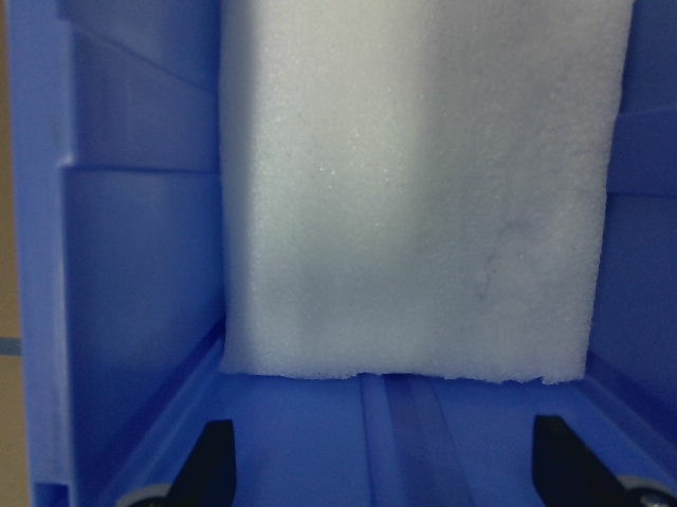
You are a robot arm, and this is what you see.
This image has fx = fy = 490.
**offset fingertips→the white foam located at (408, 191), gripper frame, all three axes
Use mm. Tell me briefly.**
16 mm to the right, 79 mm up and 60 mm forward, gripper frame.

